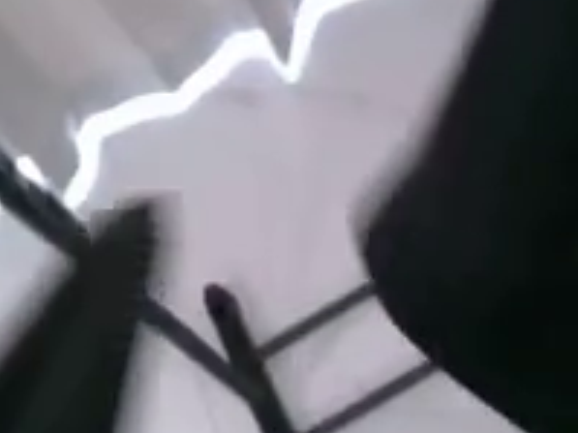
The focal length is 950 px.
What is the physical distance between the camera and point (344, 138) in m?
1.393

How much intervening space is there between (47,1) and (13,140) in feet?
0.769

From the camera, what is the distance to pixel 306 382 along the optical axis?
3.973 feet

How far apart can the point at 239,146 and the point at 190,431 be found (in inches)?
17.59

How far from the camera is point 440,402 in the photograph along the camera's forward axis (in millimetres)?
1138

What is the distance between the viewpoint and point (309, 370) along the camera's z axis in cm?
122.0

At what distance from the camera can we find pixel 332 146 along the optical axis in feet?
4.576

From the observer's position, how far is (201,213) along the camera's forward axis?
4.629ft

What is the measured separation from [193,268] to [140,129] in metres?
0.288

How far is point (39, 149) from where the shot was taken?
150.3 centimetres

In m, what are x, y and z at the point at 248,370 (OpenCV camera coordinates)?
(-0.049, 0.201, 1.221)

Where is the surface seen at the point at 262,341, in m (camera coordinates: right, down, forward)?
(-0.031, 0.169, 1.263)

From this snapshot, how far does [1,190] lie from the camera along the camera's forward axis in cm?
74.4

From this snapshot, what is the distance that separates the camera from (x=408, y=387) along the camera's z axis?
3.810ft

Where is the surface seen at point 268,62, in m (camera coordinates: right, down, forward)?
(-0.028, -0.242, 1.508)
